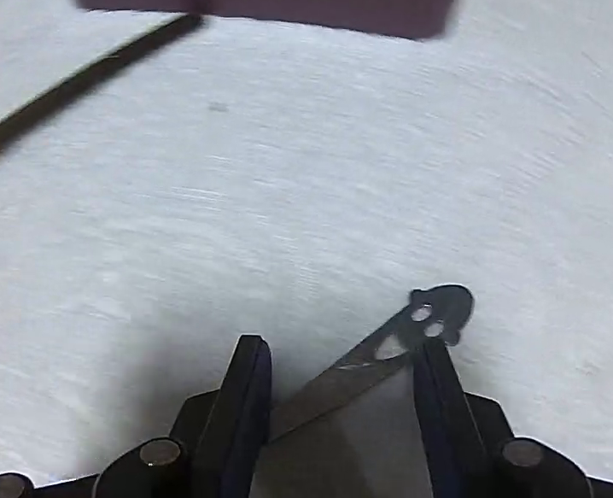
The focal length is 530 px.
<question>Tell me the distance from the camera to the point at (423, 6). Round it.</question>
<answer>It's roughly 18 centimeters from the lens.</answer>
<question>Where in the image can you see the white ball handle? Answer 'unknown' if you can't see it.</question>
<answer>unknown</answer>
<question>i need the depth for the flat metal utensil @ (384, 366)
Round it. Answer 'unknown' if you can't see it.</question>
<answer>It's 13 centimeters away.</answer>
